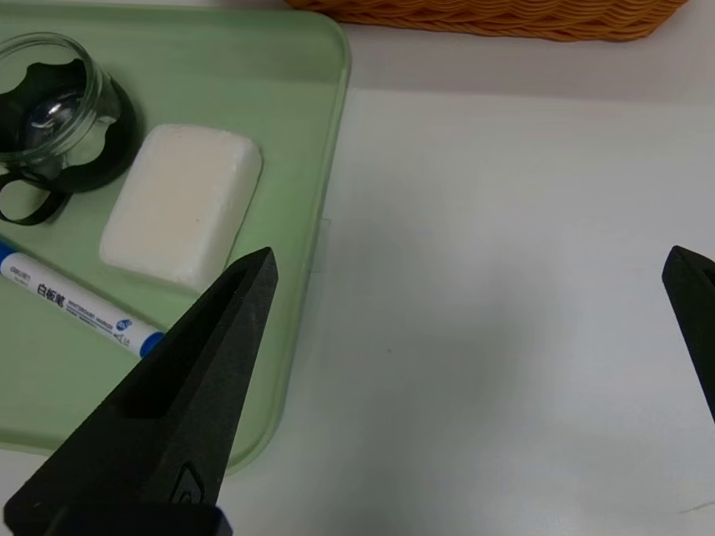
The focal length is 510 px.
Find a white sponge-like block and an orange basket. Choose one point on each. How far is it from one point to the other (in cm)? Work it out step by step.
White sponge-like block: pixel (178, 212), depth ≈ 25.7 cm
Orange basket: pixel (582, 26), depth ≈ 28.3 cm
Difference in the image plane ≈ 23.9 cm
Depth difference = 28.3 − 25.7 = 2.6 cm
Straight-line distance = √(difference in the image plane² + depth difference²) = √(23.9² + 2.6²) = 24.0 cm
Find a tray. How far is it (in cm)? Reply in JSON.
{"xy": [237, 71], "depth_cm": 31.2}
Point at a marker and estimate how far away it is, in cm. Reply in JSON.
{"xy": [123, 327], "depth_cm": 25.4}
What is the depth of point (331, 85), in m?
0.30
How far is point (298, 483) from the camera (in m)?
0.24
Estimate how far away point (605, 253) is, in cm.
26.1
